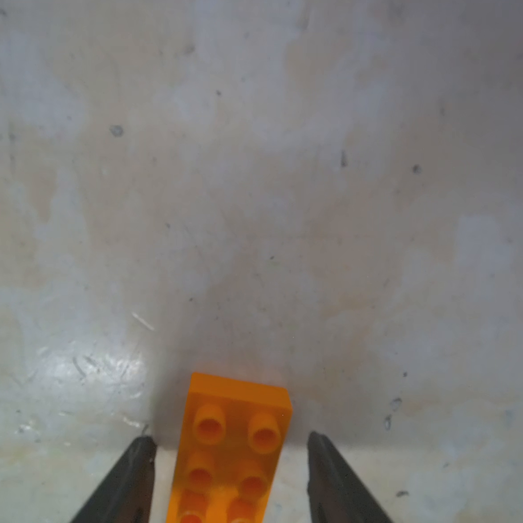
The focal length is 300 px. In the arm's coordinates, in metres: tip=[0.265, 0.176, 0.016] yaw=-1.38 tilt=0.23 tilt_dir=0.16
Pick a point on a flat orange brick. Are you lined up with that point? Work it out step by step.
Flat orange brick: pixel (239, 405)
Where the gripper would land: (234, 443)
Offset right in the picture ≈ 0.001 m
Offset up in the picture ≈ 0.016 m
Picture right, in the arm's axes = (cos(yaw), sin(yaw)) = (cos(-1.38), sin(-1.38)) = (0.190, -0.982)
Picture up, in the arm's axes = (-sin(yaw), cos(yaw)) = (0.982, 0.190)
Move = offset right × picture right + offset up × picture up = 0.001 × (0.190, -0.982) + 0.016 × (0.982, 0.190) = (0.016, 0.002) m
New position = tip + move = (0.265, 0.176) + (0.016, 0.002) = (0.281, 0.178) m
Distance to move = √(0.016² + 0.002²) = 0.016 m
Lined up (within 0.02 m)? 0.016 < 0.02, so yes
